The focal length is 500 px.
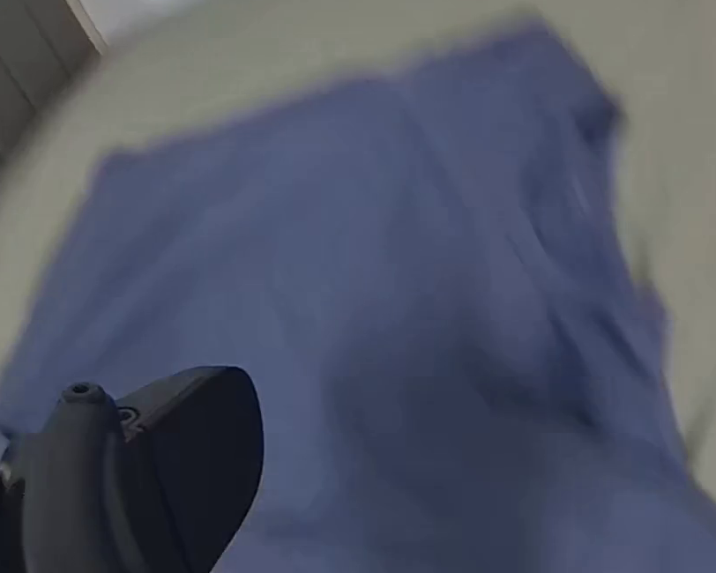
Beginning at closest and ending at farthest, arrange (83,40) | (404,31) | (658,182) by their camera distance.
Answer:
(658,182) → (404,31) → (83,40)

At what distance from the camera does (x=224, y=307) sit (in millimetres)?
417

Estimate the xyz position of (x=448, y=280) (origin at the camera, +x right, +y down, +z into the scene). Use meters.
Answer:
(0.061, -0.003, 0.342)

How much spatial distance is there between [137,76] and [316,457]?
881 mm

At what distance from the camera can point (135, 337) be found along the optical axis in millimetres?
444

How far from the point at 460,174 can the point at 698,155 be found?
0.190 meters

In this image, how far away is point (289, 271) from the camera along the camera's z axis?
0.410 m

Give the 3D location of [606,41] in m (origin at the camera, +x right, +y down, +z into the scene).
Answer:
(0.243, -0.239, 0.409)

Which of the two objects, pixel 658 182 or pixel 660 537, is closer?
pixel 660 537

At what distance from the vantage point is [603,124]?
0.351 meters

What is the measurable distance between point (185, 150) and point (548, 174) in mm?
451

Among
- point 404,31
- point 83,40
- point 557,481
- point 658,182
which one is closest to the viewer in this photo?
point 557,481

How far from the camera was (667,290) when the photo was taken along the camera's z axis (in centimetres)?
26.9

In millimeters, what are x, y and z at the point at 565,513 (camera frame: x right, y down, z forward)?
(95, 121, 229)

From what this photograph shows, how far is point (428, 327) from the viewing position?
0.330m

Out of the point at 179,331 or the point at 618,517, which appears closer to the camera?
the point at 618,517

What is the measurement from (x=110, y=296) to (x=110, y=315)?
0.086ft

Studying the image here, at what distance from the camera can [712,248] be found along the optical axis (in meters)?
0.265

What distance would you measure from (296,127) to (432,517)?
16.12 inches

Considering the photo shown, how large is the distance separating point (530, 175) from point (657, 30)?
0.236 metres

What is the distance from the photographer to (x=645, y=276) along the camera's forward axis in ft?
0.920

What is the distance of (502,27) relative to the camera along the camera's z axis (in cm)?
48.4

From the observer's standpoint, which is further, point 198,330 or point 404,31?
point 404,31
